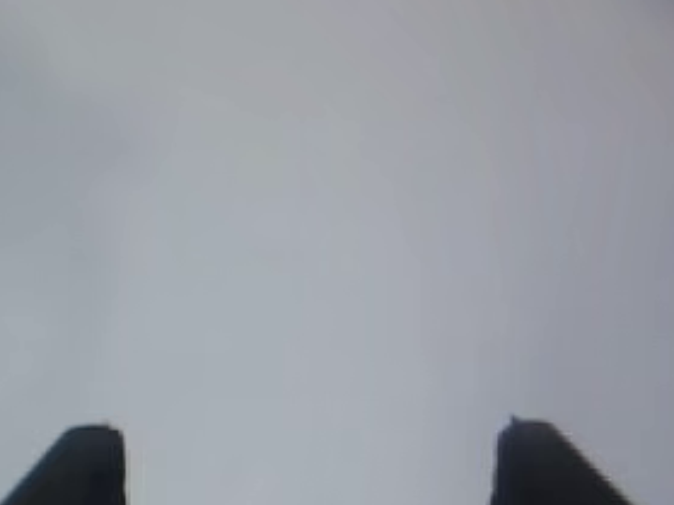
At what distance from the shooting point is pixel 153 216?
0.367m

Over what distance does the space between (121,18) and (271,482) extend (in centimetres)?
15.1

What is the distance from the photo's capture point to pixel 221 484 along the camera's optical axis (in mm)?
363

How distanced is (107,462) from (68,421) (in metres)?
0.270

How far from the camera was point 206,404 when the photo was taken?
36.4 centimetres

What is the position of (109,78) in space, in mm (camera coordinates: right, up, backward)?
(-71, 55, -369)

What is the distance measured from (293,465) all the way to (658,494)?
10.5 centimetres

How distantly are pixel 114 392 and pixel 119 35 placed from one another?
112 mm

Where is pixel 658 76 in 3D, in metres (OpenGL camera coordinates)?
(0.093, 0.051, -0.349)

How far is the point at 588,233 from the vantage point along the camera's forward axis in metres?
0.351

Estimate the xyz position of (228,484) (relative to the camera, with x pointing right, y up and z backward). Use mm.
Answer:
(-33, -70, -363)

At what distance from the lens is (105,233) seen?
369 millimetres

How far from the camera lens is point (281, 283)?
36.2 cm

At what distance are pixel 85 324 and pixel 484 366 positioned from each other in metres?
0.123

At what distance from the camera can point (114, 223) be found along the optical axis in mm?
368

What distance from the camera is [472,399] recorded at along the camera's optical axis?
0.354 metres

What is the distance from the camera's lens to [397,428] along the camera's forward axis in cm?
35.7

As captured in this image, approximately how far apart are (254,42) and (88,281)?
0.298 ft
